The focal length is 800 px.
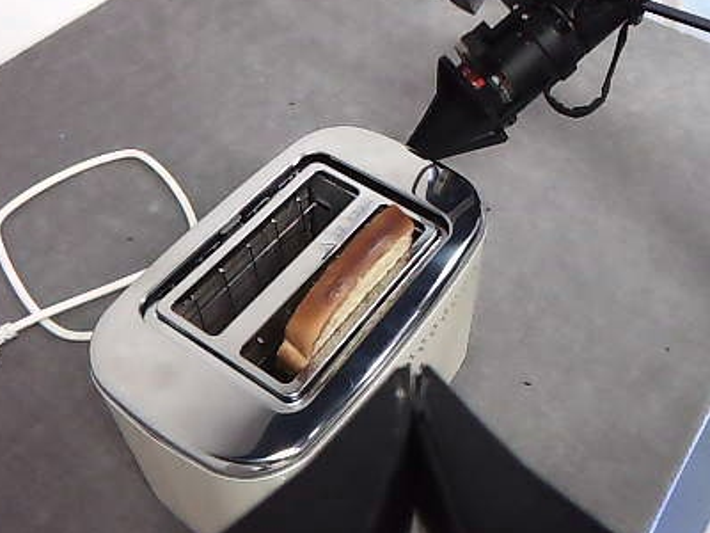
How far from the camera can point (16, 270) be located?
0.72 m

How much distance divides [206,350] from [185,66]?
0.51 meters

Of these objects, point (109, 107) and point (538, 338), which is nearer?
point (538, 338)

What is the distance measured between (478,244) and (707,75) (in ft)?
1.71

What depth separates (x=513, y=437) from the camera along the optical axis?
24.29 inches

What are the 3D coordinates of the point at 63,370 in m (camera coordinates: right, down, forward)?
(-0.229, 0.081, 0.662)

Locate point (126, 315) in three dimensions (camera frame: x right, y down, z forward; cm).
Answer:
(-13.0, 2.8, 47.3)

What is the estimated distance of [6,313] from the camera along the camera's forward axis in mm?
695

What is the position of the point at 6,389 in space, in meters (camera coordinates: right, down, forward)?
(-0.268, 0.095, 0.653)

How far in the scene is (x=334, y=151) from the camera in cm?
55.6

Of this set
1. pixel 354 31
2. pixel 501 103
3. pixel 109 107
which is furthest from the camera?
pixel 354 31

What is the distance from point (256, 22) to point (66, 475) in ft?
1.81

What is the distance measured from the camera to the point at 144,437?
460mm

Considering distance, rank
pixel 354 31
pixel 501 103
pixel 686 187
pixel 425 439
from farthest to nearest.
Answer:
1. pixel 354 31
2. pixel 686 187
3. pixel 501 103
4. pixel 425 439

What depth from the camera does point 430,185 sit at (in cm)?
53.3

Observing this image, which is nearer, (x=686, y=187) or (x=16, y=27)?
(x=686, y=187)

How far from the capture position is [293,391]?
0.44m

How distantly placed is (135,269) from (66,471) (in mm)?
184

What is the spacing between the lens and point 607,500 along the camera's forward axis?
1.918 ft

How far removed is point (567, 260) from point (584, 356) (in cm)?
10.0

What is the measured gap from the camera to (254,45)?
0.91 m

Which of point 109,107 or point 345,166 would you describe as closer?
point 345,166

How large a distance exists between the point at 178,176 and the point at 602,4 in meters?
0.42
